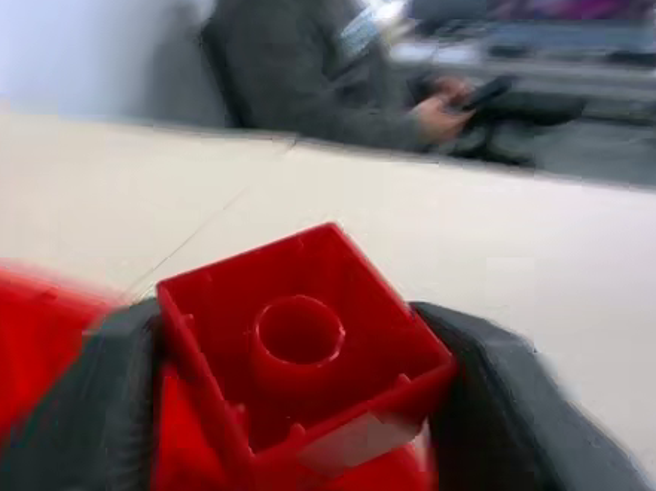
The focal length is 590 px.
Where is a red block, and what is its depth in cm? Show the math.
Location: (313, 371)
Edge pixels: (266, 246), (357, 464)
Apparent size = sqrt((357 - 266)^2 + (464 - 246)^2) = 236 px
True size ≈ 3.8 cm
Depth = focal length * true size / apparent size = 590 * 3.8 / 236 = 9.5 cm
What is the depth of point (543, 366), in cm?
7.3
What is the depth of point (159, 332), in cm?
8.9
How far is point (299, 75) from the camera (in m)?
0.888
